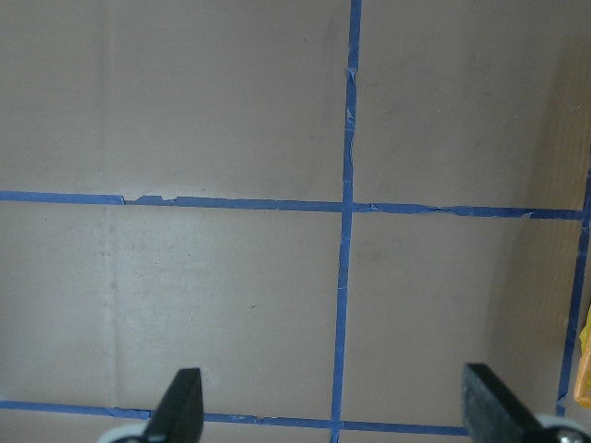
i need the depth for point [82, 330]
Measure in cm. 46.3 cm
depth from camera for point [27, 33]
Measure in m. 0.421 m
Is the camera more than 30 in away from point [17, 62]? no
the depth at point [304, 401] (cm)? 46.3 cm
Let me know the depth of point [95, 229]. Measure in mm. 446 mm
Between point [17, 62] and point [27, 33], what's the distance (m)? 0.030 m
